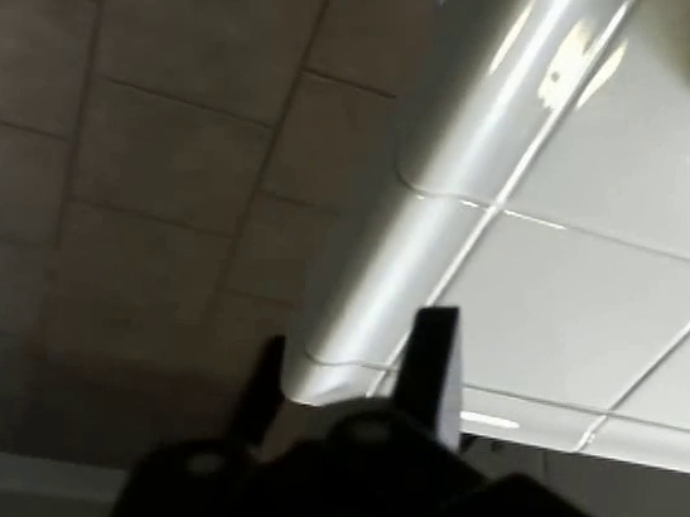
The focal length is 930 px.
**Please tell me whether the point at (389, 136) or the point at (553, 1) is farther from the camera.**
The point at (389, 136)

**how far past the point at (5, 33) is the point at (42, 334), depth-wise
[m]**
About 0.54 meters

**Depth reading at the point at (40, 433) (m)?**
About 2.32 meters

**Can you tell how far the point at (115, 310) is from the camera (m)?**
About 1.99 meters

**The point at (210, 337) is how far from the camera (m)?**
About 2.04 meters

